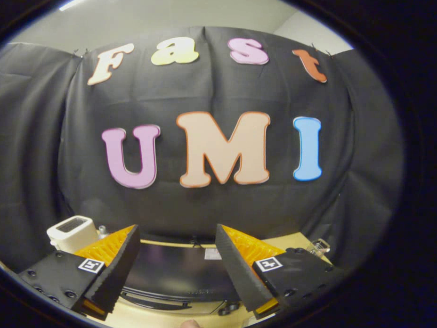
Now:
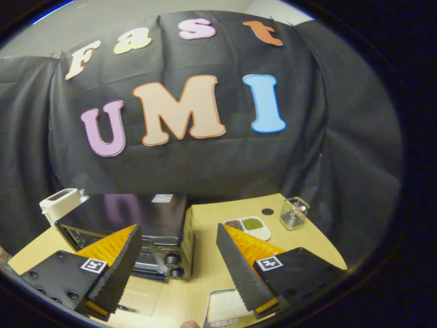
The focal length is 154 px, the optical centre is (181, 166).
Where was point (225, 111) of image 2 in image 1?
[271, 156]
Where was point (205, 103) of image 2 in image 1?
[255, 146]
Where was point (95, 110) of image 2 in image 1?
[121, 131]
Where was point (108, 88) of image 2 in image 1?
[141, 106]
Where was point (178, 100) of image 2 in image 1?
[227, 139]
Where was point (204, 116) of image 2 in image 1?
[251, 161]
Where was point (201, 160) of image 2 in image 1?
[239, 205]
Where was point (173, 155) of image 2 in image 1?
[208, 197]
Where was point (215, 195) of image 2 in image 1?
hidden
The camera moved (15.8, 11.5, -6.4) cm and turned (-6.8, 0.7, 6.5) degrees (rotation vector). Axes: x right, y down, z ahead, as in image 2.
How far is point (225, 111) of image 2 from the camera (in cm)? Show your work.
Match in image 1: (271, 156)
Lens distortion: too large to triangulate
Depth by eye ≈ 59.1 cm
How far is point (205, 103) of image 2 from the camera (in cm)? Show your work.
Match in image 1: (255, 146)
Lens distortion: too large to triangulate
Depth by eye ≈ 58.6 cm
